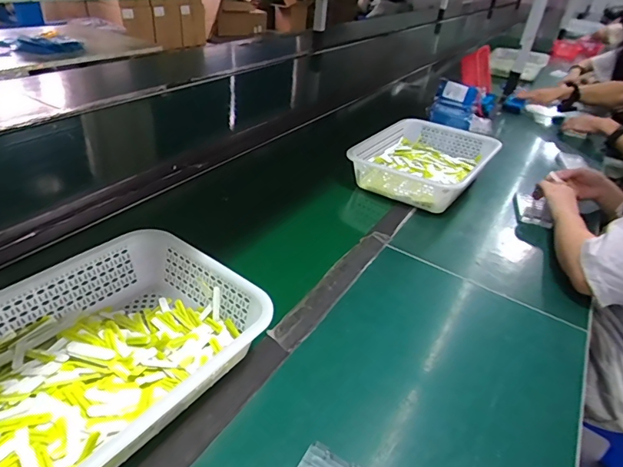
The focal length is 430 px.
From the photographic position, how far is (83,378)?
43.6cm

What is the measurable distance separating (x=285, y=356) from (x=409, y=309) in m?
0.215

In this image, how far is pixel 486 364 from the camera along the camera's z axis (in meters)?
0.604

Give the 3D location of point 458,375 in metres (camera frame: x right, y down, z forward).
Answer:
(0.199, 0.192, 0.580)

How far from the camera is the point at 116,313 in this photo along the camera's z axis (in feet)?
1.954

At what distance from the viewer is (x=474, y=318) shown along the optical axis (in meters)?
0.665

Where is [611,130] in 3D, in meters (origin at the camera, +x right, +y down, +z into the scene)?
(1.015, -0.347, 1.451)

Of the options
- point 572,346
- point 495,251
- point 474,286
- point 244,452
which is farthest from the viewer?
point 495,251

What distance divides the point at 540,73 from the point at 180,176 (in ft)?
7.785

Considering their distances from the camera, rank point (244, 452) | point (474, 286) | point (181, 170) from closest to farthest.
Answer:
point (244, 452)
point (474, 286)
point (181, 170)

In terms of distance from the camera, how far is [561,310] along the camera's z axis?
0.708 m

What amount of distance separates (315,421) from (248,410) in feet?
0.255

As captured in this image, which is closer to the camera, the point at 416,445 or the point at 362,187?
the point at 416,445

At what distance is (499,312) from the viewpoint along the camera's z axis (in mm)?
690

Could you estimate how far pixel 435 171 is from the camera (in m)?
0.990

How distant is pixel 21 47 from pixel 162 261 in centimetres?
151.1

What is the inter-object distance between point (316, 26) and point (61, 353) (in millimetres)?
2032

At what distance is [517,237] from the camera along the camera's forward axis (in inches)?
35.48

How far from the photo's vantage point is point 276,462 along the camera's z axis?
44.7cm

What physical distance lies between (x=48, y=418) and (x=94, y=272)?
0.225m

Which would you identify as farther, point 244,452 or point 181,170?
point 181,170

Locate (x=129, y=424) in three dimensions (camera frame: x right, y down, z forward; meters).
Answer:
(-0.175, 0.183, 0.412)

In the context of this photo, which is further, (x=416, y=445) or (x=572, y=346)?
(x=572, y=346)
